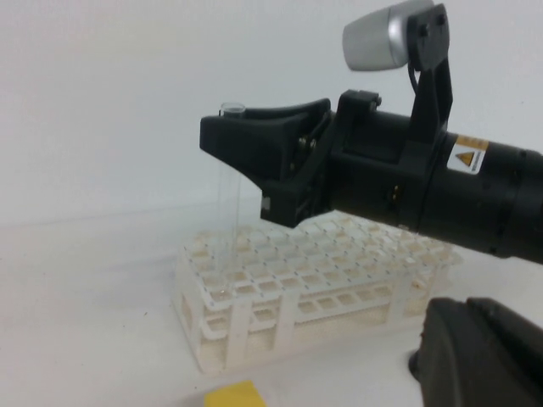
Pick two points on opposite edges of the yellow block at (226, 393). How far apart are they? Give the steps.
True size: about 3.6 cm
Opposite edges: (208, 393), (258, 393)
Apparent size = 258 - 208 = 50 px
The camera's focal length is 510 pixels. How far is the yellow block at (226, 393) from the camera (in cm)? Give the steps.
Distance = focal length * true size / apparent size = 510 * 3.6 / 50 = 36.7 cm
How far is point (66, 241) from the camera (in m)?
0.567
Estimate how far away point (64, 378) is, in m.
0.388
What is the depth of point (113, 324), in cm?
44.7
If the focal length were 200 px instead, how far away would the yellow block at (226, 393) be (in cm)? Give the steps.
Distance = focal length * true size / apparent size = 200 * 3.6 / 50 = 14.4 cm
